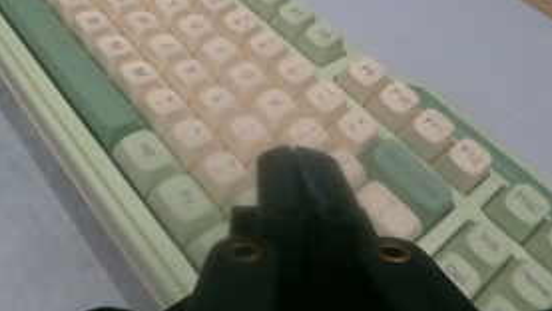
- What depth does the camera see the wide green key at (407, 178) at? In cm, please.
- About 16.4 cm from the camera.
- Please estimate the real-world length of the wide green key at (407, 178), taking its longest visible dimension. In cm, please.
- I'd say 3.5 cm.
